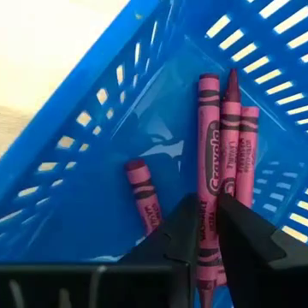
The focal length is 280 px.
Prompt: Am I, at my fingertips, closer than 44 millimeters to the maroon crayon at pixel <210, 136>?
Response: yes

